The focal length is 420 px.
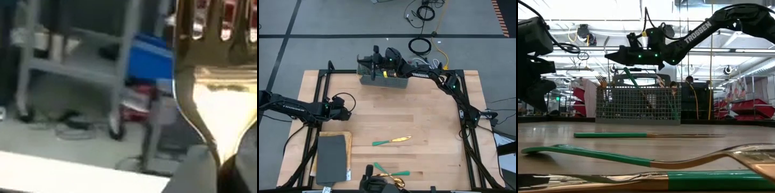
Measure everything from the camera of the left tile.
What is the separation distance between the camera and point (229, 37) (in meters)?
0.107

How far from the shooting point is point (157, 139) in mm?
2232

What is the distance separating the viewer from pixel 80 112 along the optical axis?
274.1 centimetres

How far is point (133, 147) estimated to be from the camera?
2.496 meters

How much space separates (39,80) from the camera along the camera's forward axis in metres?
2.962

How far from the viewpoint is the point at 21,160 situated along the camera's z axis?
0.561m

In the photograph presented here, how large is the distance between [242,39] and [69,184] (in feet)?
1.470

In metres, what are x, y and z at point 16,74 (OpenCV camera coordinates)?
(-0.691, -0.136, 2.682)

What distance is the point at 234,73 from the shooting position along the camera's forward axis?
0.348 feet

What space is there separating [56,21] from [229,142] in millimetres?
2865

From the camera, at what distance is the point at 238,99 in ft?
0.339

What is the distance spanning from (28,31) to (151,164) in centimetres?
109.7

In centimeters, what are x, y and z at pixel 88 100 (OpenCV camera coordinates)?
(-26.3, 2.7, 292.8)

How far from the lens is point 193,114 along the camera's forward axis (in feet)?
0.338

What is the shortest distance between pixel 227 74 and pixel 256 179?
3.3 centimetres

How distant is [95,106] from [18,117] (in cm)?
50.4

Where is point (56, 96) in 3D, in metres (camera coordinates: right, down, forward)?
(-0.477, 0.000, 2.910)
